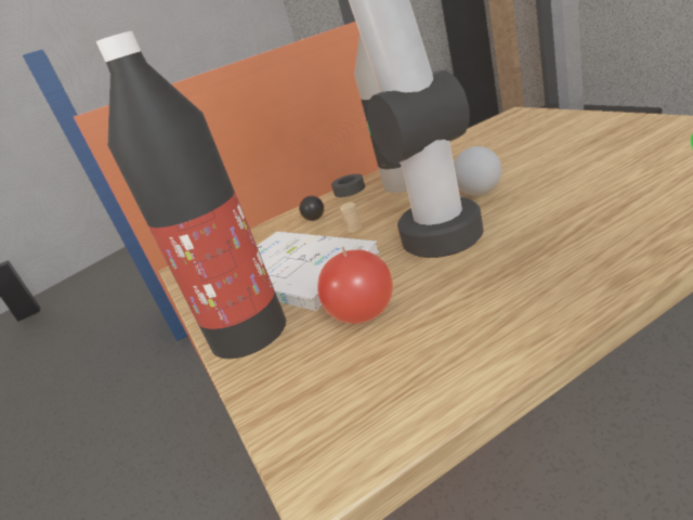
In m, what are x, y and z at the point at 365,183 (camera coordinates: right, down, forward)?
(0.033, -0.133, 0.874)

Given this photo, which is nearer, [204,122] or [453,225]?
[204,122]

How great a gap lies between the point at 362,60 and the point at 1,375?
249.4cm

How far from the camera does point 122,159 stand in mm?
424

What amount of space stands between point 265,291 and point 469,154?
1.116ft

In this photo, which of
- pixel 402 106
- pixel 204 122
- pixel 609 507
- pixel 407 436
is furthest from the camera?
pixel 609 507

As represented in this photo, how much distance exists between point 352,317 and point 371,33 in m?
0.289

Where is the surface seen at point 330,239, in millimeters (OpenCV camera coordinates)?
(-21, -27, 669)

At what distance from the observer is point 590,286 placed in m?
0.460

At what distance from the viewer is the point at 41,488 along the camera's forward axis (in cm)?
162.3

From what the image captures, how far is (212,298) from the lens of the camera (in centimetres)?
48.1

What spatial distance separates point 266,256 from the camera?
680 mm

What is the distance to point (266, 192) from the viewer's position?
3.840 feet

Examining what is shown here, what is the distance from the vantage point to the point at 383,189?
82.4 cm

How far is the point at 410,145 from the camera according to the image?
0.520 meters

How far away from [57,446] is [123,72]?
5.948 ft

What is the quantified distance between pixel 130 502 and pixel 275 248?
1.188m

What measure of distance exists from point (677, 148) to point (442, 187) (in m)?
0.348

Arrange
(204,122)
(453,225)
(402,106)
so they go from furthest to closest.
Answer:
1. (453,225)
2. (402,106)
3. (204,122)

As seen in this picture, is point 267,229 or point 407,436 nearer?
point 407,436

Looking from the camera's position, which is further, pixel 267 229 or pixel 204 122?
pixel 267 229

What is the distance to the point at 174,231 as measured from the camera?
44.8 cm

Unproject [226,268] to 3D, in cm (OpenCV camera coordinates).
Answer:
(-11.3, 0.8, 47.3)
